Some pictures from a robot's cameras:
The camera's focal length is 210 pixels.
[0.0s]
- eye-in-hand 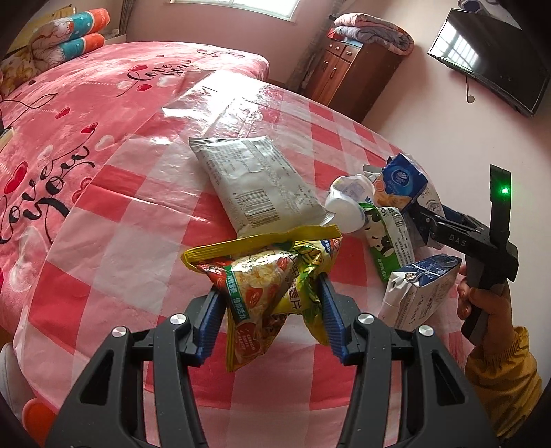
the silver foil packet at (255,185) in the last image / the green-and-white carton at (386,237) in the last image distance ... 141 millimeters.
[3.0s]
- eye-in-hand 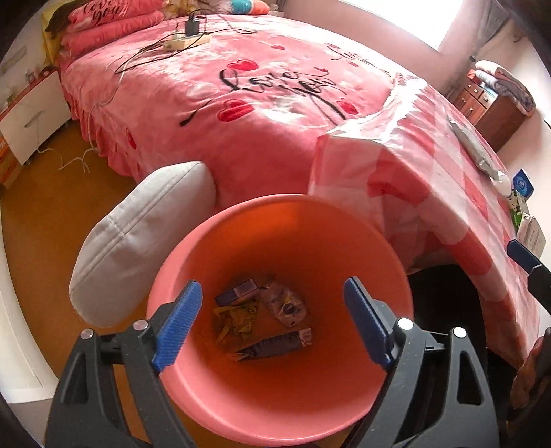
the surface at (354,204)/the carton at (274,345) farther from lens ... The carton at (274,345).
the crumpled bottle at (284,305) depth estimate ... 264 millimeters.
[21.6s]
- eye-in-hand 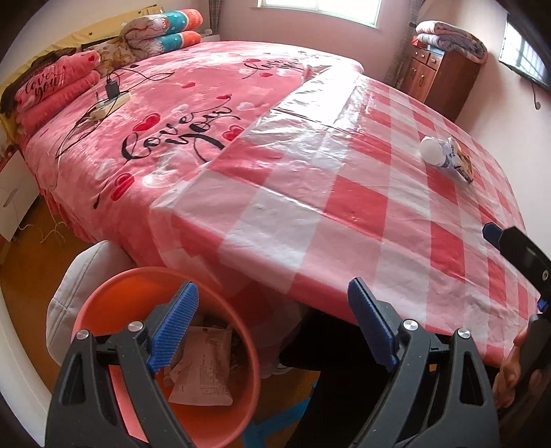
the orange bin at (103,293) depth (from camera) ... 171 millimeters.
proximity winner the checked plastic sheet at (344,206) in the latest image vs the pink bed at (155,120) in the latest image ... The checked plastic sheet.
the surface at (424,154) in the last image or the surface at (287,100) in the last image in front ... The surface at (424,154) in the last image.
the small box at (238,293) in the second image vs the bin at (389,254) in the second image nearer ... The bin.
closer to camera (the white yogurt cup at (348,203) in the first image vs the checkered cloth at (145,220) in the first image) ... The checkered cloth.
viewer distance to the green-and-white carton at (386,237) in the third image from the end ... 196 millimeters.
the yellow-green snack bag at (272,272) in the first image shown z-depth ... 105 millimeters.
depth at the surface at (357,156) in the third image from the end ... 326 millimeters.
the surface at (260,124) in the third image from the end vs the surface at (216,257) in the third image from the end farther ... The surface at (260,124) in the third image from the end.
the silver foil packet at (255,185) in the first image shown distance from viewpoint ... 175 millimeters.
